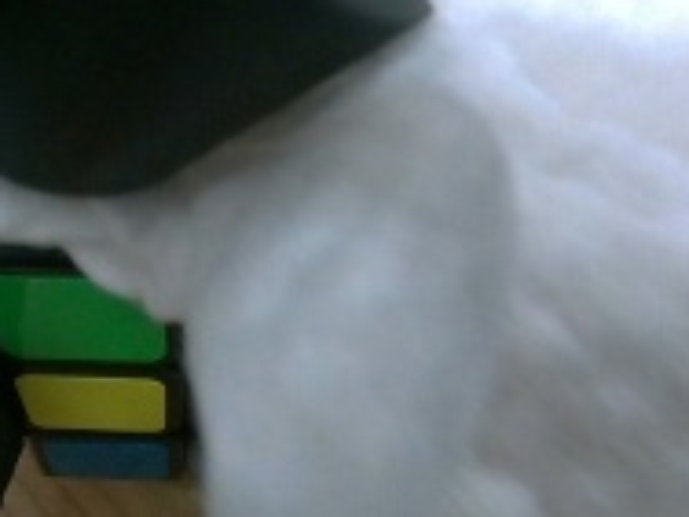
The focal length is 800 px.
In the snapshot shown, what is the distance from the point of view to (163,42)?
0.034 metres

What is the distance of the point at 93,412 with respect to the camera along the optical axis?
0.257ft

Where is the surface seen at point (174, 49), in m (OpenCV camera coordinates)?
(-0.008, -0.009, 0.035)

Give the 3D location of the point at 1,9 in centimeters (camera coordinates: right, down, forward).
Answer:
(-1.5, -1.1, 3.2)

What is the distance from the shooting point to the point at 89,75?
3.6 cm

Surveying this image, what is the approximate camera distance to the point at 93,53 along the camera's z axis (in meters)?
0.035

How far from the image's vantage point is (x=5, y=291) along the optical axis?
66 millimetres

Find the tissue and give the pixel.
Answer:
(540, 339)

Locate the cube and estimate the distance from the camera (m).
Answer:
(75,324), 0.068 m

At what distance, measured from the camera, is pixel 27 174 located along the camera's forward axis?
0.136 ft

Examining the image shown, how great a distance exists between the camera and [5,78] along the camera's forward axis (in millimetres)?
36

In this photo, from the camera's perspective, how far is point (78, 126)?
0.126 ft
